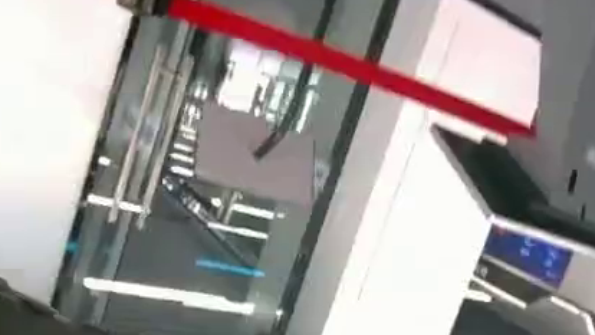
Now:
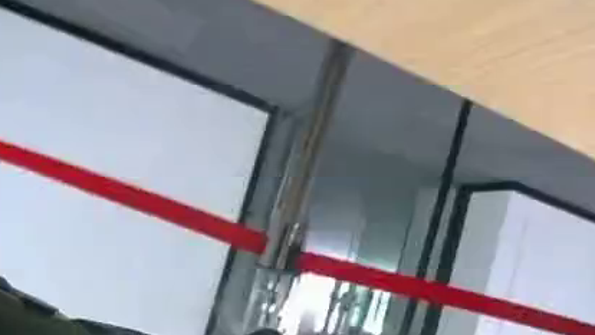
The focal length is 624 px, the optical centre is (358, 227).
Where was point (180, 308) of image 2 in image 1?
[70, 85]
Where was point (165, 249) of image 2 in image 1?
[50, 15]
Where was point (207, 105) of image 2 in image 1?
out of view
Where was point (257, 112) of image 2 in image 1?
out of view
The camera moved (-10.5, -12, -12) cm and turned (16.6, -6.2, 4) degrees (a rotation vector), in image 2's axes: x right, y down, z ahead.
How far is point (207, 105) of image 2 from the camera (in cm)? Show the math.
Match in image 1: out of view, so can't triangulate
Estimated depth ≈ 320.1 cm
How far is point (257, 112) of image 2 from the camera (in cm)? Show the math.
Match in image 1: out of view, so can't triangulate
Estimated depth ≈ 331.0 cm
